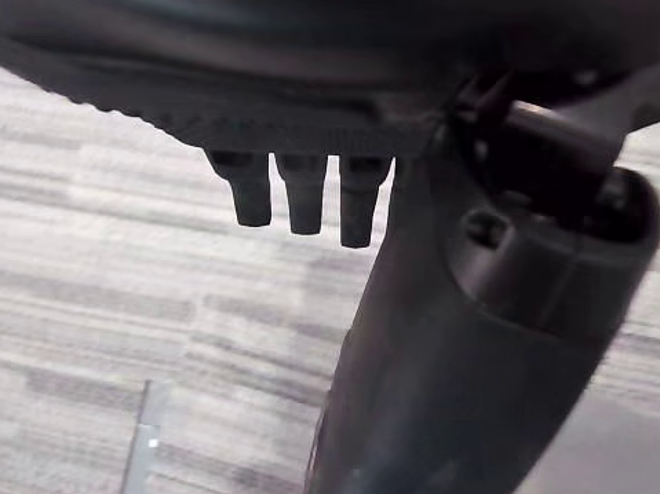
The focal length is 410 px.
<question>Could you estimate how far the point at (178,240) is from the camera?
[A] 3.846 metres
[B] 1.179 metres
[C] 0.653 metres
[D] 2.129 metres</question>
<answer>C</answer>
<question>Given the point at (183,291) and the point at (356,478), return the one farther from the camera.
[A] the point at (356,478)
[B] the point at (183,291)</question>
<answer>B</answer>
<question>Estimate the depth separation of the point at (139,372) relative to the point at (361,180).
[A] 0.168 metres
[B] 0.290 metres
[C] 0.870 metres
[D] 0.502 metres</question>
<answer>D</answer>
